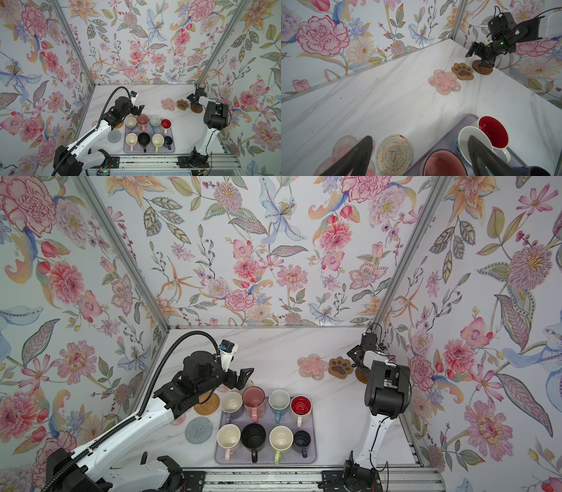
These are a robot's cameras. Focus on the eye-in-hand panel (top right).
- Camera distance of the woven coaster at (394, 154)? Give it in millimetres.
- 296 millimetres
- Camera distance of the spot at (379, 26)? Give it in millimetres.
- 463 millimetres
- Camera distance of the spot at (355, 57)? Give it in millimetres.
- 475 millimetres
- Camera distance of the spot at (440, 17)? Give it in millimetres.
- 631 millimetres
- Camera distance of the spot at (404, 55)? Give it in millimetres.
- 629 millimetres
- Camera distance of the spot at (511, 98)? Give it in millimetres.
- 450 millimetres
